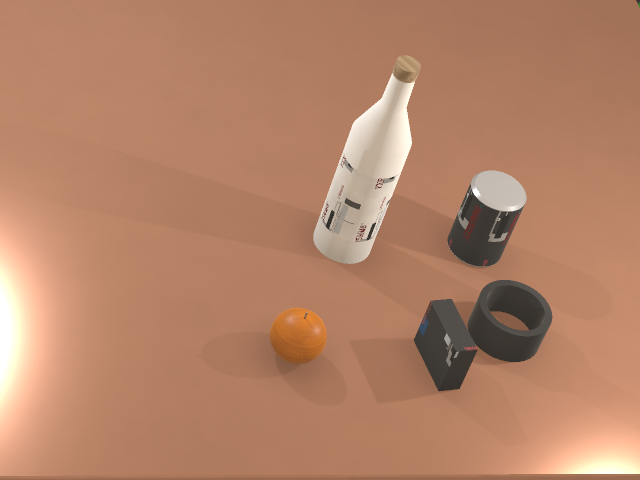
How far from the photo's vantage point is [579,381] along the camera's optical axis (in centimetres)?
246.6

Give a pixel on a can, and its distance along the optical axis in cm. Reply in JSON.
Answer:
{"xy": [486, 218], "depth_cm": 250.7}

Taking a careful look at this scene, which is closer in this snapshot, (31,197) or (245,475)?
(245,475)

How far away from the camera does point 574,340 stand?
2.52m

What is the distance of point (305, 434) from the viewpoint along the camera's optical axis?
2287 mm

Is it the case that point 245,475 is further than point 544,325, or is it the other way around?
point 544,325

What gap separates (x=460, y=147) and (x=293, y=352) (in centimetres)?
53.6

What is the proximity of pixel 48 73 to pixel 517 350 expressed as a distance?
72.2 cm

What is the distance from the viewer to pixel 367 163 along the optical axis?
239.5 centimetres

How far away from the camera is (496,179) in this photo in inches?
99.58

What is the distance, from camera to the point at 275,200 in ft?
8.40

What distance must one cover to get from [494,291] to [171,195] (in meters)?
0.43

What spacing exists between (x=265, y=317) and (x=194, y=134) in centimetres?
32.6

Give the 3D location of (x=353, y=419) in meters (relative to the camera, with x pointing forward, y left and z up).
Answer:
(2.323, -0.039, -0.210)

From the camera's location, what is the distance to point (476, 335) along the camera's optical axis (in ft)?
8.07

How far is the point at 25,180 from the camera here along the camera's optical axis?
97.09 inches

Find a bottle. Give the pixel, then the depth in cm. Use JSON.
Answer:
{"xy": [368, 171], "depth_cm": 240.2}

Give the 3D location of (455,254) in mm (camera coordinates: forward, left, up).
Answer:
(2565, -175, -19)
